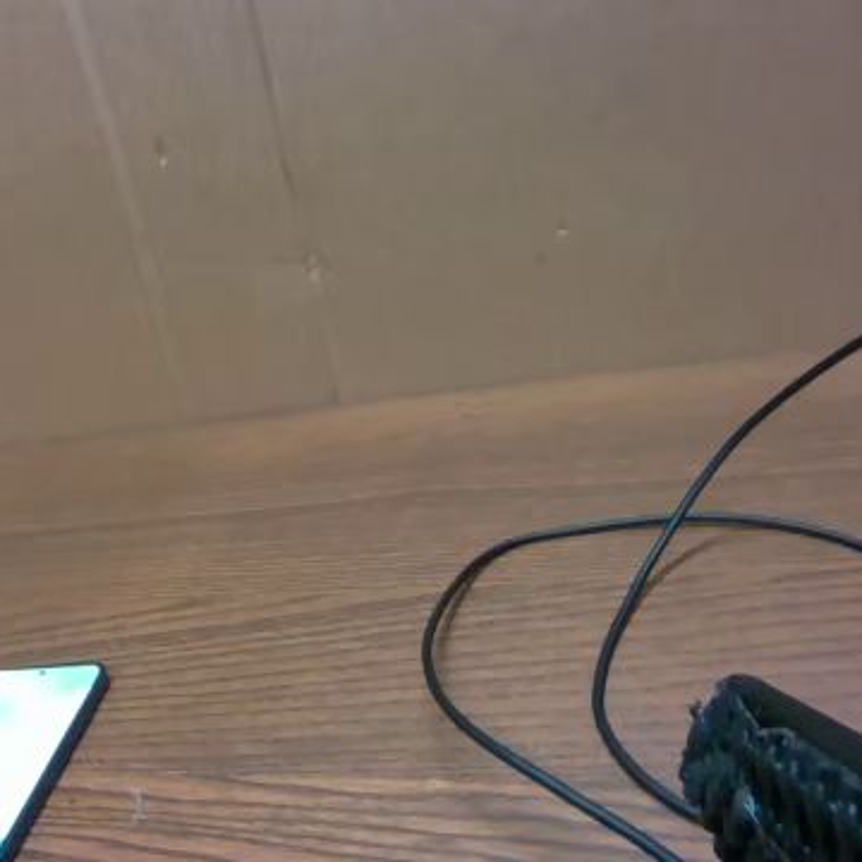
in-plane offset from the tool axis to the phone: Left: 6.1 inches, down: 8.5 inches
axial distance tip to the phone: 8.4 inches
